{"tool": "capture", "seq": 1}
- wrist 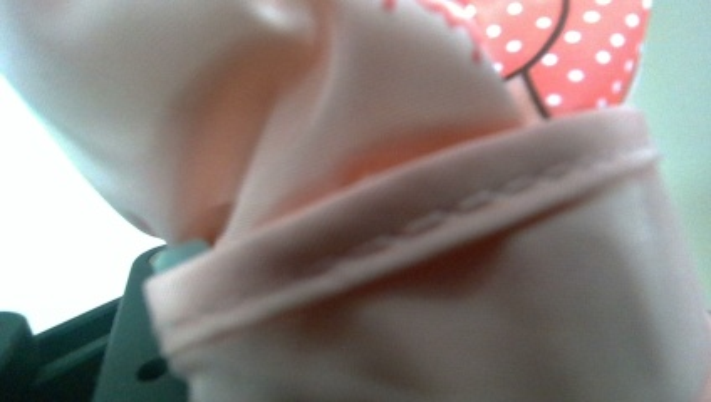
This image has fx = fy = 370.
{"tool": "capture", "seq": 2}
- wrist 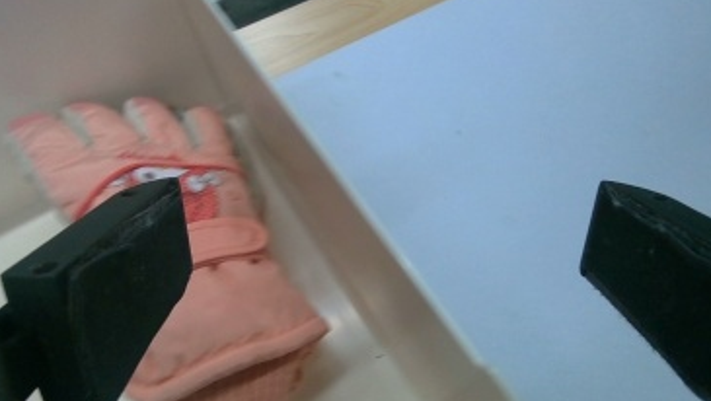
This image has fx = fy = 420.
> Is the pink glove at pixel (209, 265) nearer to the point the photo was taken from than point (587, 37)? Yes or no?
Yes
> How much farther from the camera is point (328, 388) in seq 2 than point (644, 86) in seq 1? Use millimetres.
72 mm
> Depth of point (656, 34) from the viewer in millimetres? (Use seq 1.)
179 mm
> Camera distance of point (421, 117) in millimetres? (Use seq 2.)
344 mm
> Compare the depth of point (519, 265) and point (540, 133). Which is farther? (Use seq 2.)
Point (540, 133)
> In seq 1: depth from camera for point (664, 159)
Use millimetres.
167 mm
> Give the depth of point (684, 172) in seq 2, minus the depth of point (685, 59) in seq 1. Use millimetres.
139 mm
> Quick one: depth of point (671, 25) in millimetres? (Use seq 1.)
180 mm
